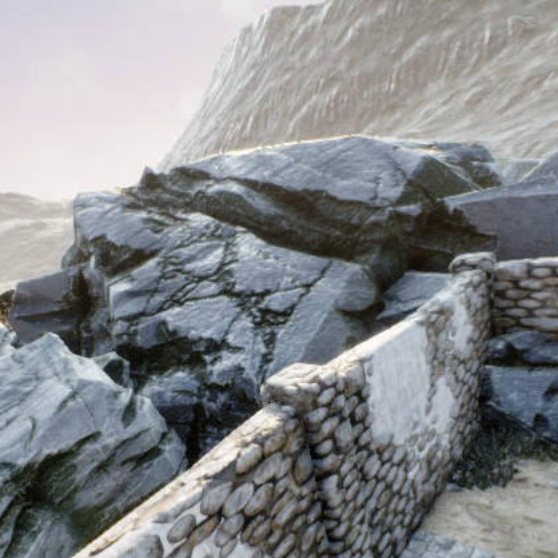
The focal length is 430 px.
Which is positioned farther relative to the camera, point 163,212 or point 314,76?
point 314,76

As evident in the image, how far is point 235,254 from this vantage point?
11024mm

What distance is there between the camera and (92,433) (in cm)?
649

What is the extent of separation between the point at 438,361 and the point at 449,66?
75.4 m

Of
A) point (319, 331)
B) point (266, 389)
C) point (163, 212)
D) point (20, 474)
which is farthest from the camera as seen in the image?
point (163, 212)

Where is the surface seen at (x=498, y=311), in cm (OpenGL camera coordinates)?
(428, -71, -911)

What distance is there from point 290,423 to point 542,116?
162 feet

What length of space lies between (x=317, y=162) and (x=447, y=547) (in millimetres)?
10803

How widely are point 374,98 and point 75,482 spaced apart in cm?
7878

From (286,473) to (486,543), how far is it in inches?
148

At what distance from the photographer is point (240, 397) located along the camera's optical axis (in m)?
8.19

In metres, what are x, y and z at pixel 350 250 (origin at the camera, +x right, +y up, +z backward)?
(1.82, 0.69, -11.86)

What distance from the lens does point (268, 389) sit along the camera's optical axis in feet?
15.1

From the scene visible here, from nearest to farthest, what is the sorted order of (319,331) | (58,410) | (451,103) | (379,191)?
(58,410)
(319,331)
(379,191)
(451,103)

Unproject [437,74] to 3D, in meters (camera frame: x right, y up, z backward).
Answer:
(22.95, 30.02, -72.18)

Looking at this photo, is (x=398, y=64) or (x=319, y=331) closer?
(x=319, y=331)

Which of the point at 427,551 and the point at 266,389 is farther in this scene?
the point at 427,551

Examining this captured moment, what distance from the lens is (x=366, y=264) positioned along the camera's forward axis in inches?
440

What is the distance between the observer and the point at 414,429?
641 cm

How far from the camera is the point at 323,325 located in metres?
8.70

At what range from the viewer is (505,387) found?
8413 millimetres

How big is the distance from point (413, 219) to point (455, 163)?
4.20 m

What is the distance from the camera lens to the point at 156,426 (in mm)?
7386
